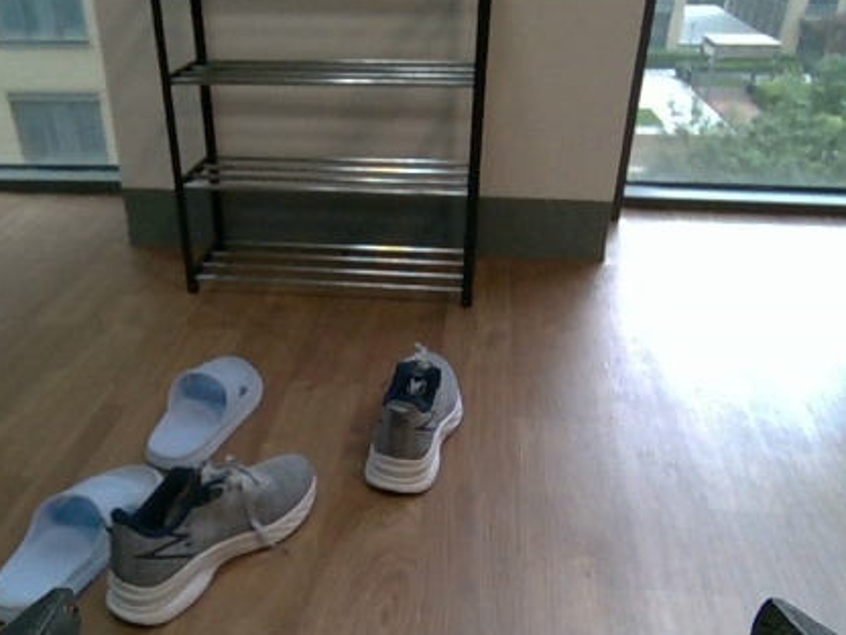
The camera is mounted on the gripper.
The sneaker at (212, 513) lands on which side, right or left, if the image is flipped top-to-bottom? left
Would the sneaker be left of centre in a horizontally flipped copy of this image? no
